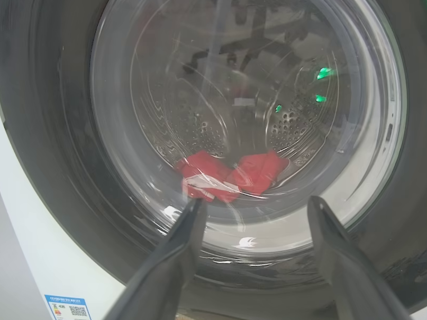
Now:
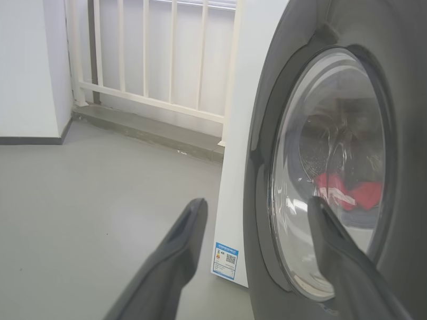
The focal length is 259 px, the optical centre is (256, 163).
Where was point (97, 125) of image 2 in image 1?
out of view
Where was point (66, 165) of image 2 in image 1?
out of view
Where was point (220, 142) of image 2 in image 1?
hidden
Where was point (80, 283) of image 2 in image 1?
out of view
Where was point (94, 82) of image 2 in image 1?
out of view
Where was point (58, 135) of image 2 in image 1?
out of view
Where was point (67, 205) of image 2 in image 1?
out of view
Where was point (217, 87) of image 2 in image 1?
hidden
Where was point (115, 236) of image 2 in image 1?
out of view
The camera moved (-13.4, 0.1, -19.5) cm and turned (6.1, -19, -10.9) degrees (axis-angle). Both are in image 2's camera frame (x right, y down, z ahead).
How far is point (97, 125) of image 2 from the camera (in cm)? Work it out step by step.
Match in image 1: out of view, so can't triangulate
Estimated depth ≈ 161.4 cm
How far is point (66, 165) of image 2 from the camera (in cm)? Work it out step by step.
Match in image 1: out of view, so can't triangulate
Estimated depth ≈ 118.6 cm
